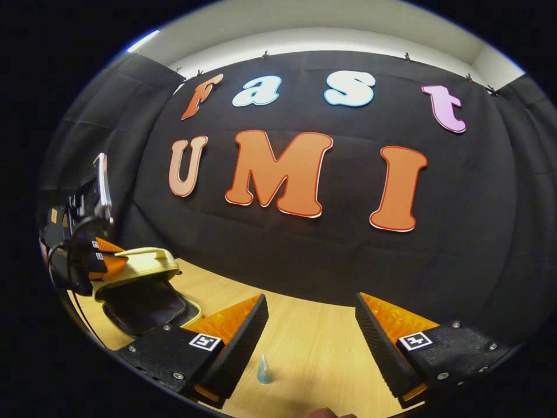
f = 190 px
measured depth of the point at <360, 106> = 521 millimetres
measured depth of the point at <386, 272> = 531 millimetres
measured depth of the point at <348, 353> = 351 millimetres
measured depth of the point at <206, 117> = 737 millimetres
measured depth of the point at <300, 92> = 594 millimetres
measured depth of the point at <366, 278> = 556 millimetres
